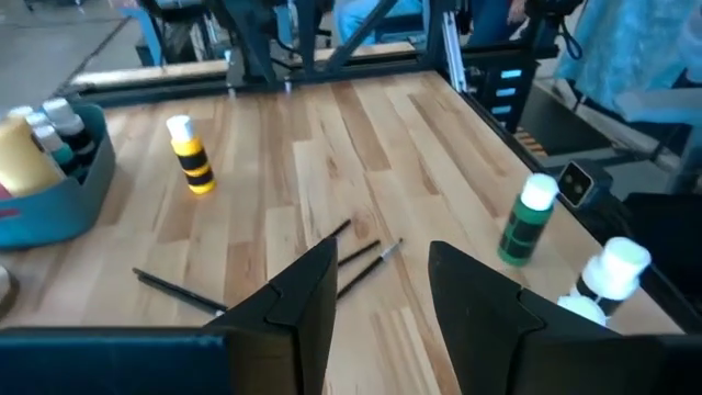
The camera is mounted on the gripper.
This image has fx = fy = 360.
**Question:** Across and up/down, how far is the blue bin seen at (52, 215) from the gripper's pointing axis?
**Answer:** 33.7 cm to the left / 9.0 cm down

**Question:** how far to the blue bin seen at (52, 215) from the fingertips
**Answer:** 43.1 cm

